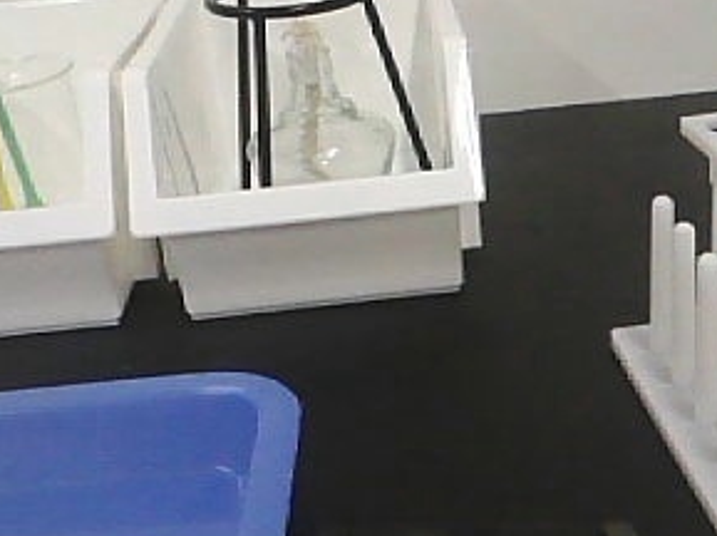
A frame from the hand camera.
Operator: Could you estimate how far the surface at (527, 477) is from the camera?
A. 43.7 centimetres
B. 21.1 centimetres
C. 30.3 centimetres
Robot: A.
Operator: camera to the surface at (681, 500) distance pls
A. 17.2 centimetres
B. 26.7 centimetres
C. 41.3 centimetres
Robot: C.
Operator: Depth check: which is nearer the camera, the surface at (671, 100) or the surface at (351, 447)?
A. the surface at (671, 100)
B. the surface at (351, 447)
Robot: B.
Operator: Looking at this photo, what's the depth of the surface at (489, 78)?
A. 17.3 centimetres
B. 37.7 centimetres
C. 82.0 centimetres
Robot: C.
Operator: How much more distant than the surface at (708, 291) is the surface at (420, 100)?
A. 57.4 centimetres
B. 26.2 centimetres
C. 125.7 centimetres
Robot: B.
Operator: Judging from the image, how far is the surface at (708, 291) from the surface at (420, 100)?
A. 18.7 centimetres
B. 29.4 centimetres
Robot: B.
